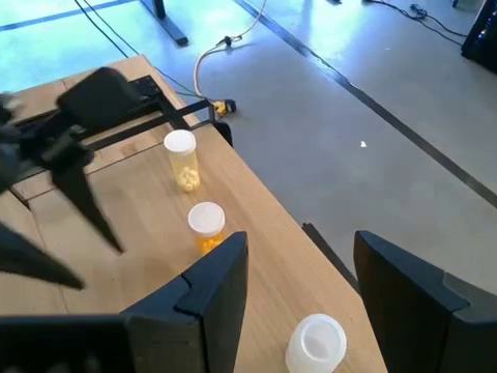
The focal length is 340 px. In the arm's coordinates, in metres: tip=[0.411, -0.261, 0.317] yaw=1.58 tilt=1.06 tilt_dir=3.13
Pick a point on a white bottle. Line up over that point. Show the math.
White bottle: at (319, 343)
Spot straight below the gripper: (277, 365)
Error right in the picture ≈ 0.021 m
Error up in the picture ≈ 0.000 m
Picture right, in the arm's axes = (cos(yaw), sin(yaw)) = (cos(1.58), sin(1.58)) = (-0.009, 1.000)
Picture up, in the arm's axes = (-sin(yaw), cos(yaw)) = (-1.000, -0.009)
Move = error right · picture right + error up · picture up = 0.021 · (-0.009, 1.000) + 0.000 · (-1.000, -0.009) = (0.000, 0.021) m
Goal = tip + move = (0.411, -0.261) + (0.000, 0.021) = (0.411, -0.240) m
Distance to move = √(0.000² + 0.021²) = 0.021 m
Lined up before the move (within 0.02 m)? 0.021 ≥ 0.02, so no
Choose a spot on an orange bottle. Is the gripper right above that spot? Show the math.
Orange bottle: at (207, 224)
Spot straight below the gripper: (277, 365)
Error right in the picture ≈ -0.059 m
Error up in the picture ≈ 0.094 m
Picture right, in the arm's axes = (cos(yaw), sin(yaw)) = (cos(1.58), sin(1.58)) = (-0.009, 1.000)
Picture up, in the arm's axes = (-sin(yaw), cos(yaw)) = (-1.000, -0.009)
Move = error right · picture right + error up · picture up = -0.059 · (-0.009, 1.000) + 0.094 · (-1.000, -0.009) = (-0.093, -0.060) m
Goal = tip + move = (0.411, -0.261) + (-0.093, -0.060) = (0.318, -0.321) m
Distance to move = √((-0.093)² + (-0.060)²) = 0.111 m
Lined up (within 0.02 m)? 0.111 ≥ 0.02, so no
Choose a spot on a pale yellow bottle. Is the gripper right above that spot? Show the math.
Pale yellow bottle: at (182, 156)
Spot straight below the gripper: (277, 365)
Error right in the picture ≈ -0.086 m
Error up in the picture ≈ 0.150 m
Picture right, in the arm's axes = (cos(yaw), sin(yaw)) = (cos(1.58), sin(1.58)) = (-0.009, 1.000)
Picture up, in the arm's axes = (-sin(yaw), cos(yaw)) = (-1.000, -0.009)
Move = error right · picture right + error up · picture up = -0.086 · (-0.009, 1.000) + 0.150 · (-1.000, -0.009) = (-0.149, -0.087) m
Goal = tip + move = (0.411, -0.261) + (-0.149, -0.087) = (0.262, -0.348) m
Distance to move = √((-0.149)² + (-0.087)²) = 0.173 m
Lined up (within 0.02 m)? 0.173 ≥ 0.02, so no
